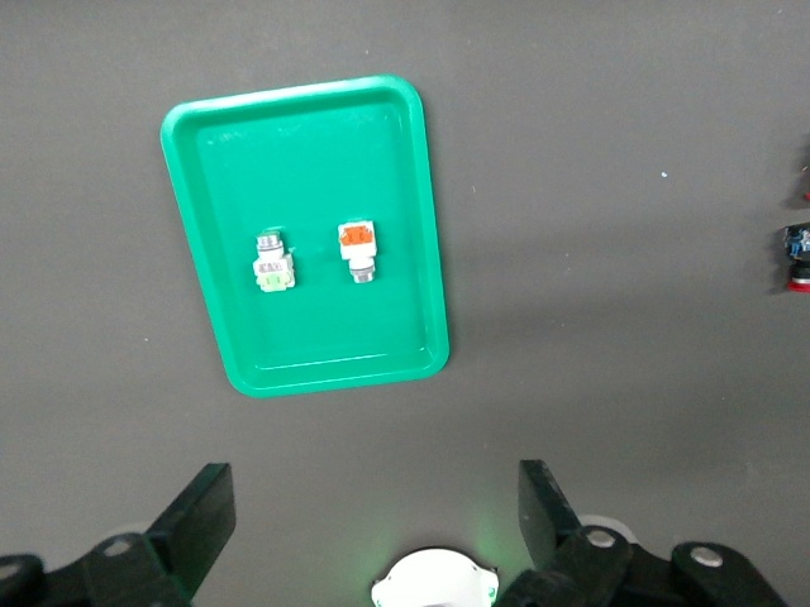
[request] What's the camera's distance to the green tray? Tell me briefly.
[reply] The camera is 525 mm from the green tray.
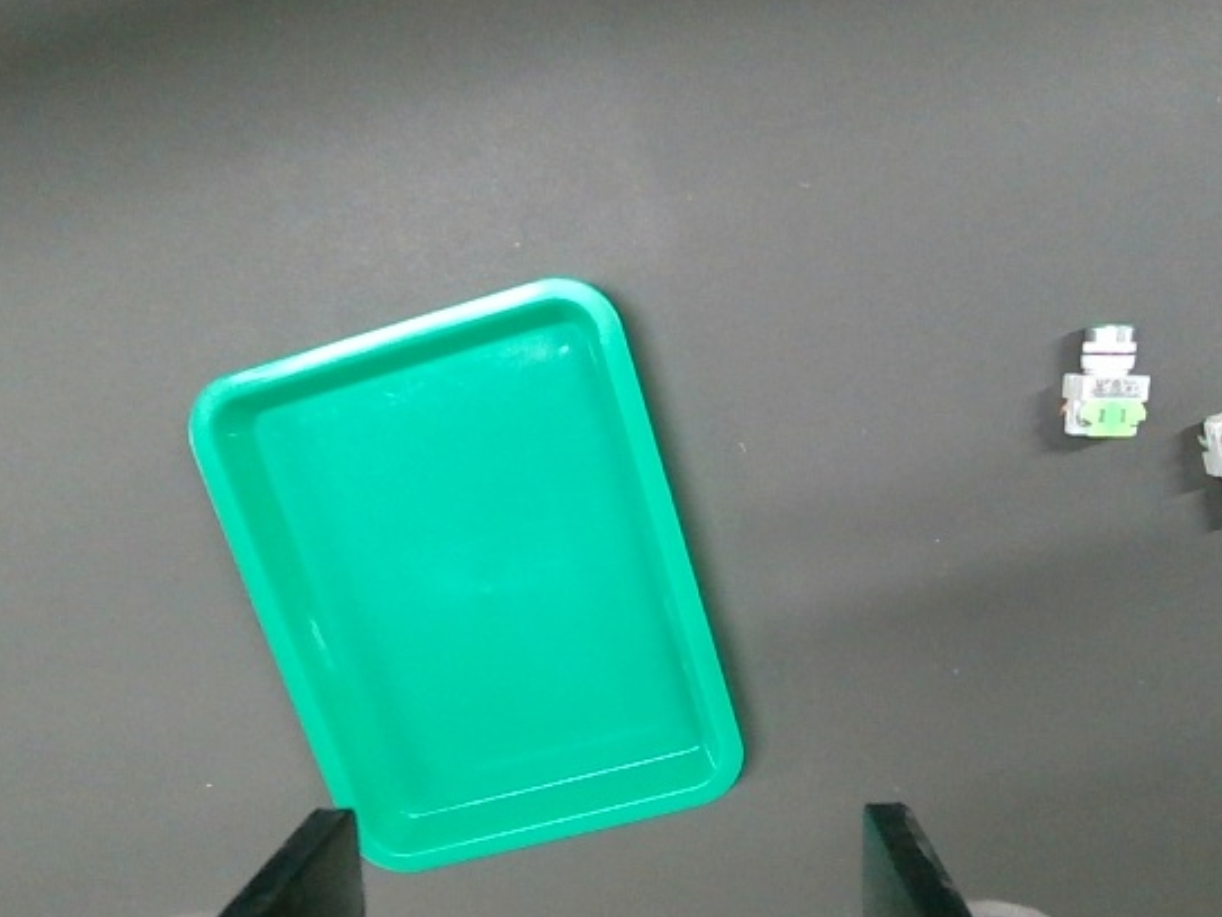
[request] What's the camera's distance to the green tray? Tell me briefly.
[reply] The camera is 537 mm from the green tray.
